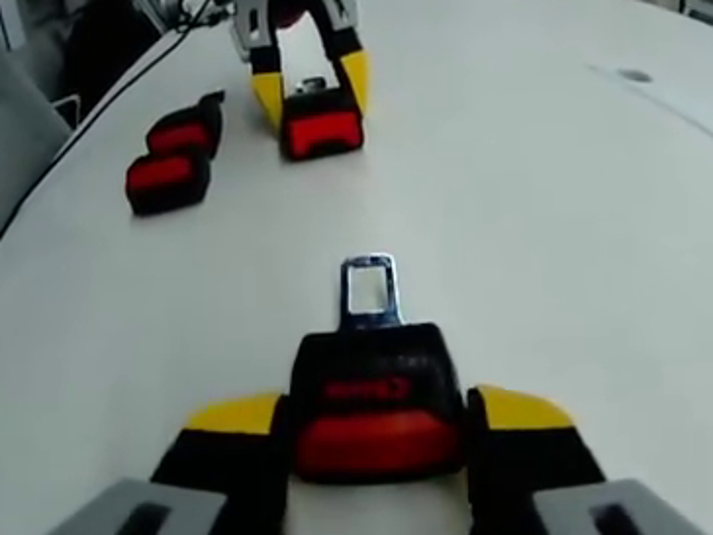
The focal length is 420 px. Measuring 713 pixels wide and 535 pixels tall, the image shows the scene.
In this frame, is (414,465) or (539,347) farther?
(539,347)

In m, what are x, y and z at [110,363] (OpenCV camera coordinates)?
(-0.108, 0.046, 0.157)

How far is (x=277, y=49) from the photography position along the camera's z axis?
264mm

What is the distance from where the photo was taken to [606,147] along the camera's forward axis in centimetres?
22.8

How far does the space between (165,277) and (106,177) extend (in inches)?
6.45

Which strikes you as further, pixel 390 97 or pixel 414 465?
pixel 390 97

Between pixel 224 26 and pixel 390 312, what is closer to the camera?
pixel 390 312

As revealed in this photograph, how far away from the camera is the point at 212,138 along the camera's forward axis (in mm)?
271

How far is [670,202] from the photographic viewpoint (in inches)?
7.13

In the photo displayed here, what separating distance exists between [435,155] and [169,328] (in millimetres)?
178

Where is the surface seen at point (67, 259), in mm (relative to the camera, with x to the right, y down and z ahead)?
(-182, 1, 216)

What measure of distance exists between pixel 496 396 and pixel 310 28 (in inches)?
25.49

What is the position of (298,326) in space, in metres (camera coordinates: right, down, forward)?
(-0.023, 0.024, 0.164)

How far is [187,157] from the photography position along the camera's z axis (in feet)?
0.735

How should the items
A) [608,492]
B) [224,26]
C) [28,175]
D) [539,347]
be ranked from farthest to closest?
[224,26] > [28,175] > [539,347] > [608,492]

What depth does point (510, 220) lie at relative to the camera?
0.192 metres

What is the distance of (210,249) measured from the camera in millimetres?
205

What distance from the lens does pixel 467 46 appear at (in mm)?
412

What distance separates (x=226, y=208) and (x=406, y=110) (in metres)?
0.157

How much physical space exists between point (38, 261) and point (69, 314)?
7.6 centimetres

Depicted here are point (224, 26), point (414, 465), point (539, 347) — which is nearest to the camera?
point (414, 465)

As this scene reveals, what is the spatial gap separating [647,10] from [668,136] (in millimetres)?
719

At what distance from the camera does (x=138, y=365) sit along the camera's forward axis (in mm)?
156
